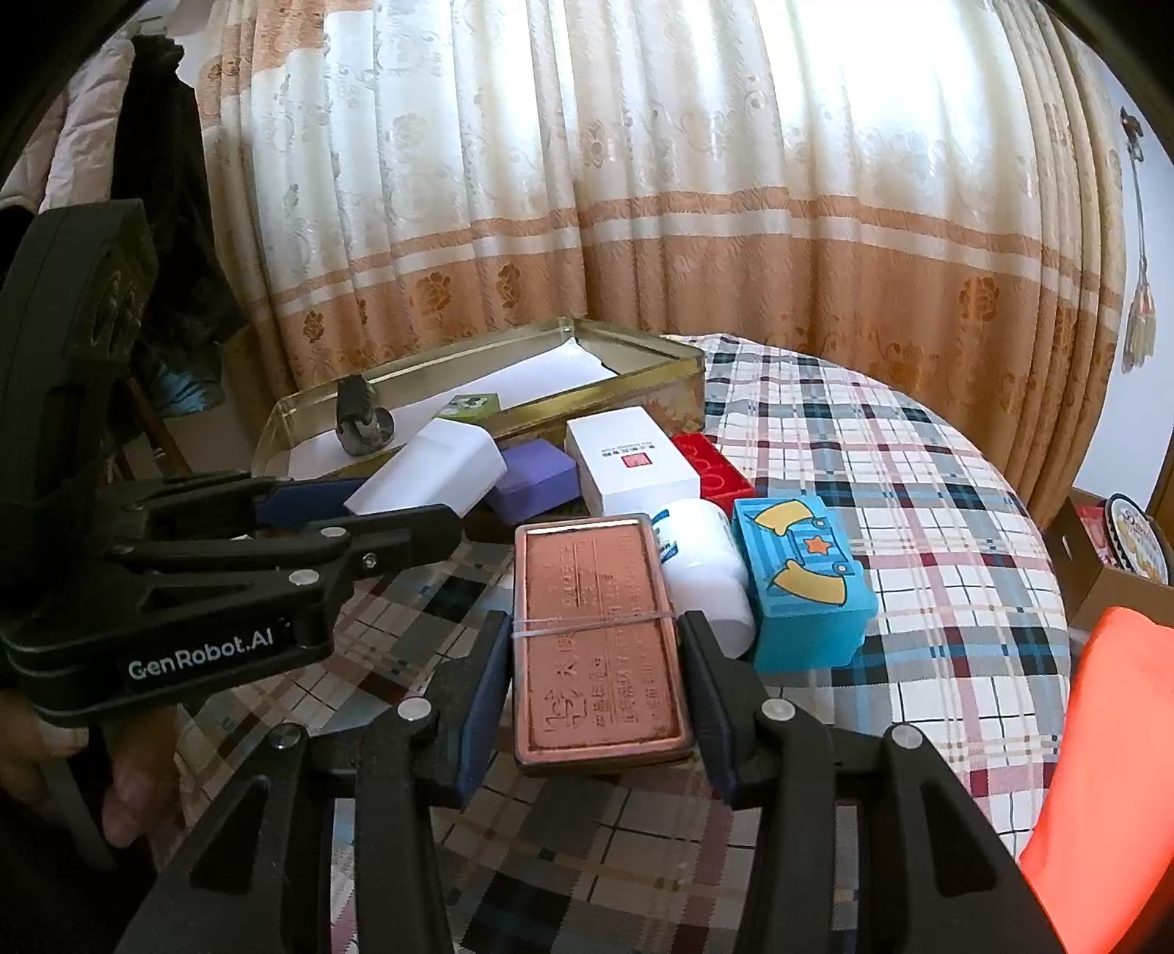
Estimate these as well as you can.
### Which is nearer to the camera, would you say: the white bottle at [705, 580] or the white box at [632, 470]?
The white bottle, I think.

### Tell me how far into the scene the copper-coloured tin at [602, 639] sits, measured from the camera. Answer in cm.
The copper-coloured tin at [602, 639] sits about 11.0 centimetres away.

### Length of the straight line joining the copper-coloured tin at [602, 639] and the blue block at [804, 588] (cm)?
About 6.7 centimetres apart.

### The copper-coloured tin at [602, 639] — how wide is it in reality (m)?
About 0.041 metres across.

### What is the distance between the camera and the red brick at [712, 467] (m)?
It's roughly 0.214 metres from the lens.

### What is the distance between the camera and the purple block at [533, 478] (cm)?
About 19.7 centimetres.

